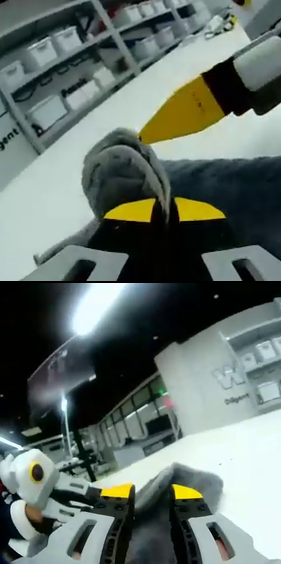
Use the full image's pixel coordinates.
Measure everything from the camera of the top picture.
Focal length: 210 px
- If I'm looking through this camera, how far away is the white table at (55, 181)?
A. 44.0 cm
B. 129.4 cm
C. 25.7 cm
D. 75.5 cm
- A
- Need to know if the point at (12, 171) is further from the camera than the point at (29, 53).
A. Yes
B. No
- A
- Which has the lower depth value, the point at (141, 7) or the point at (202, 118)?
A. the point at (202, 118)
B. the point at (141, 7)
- A
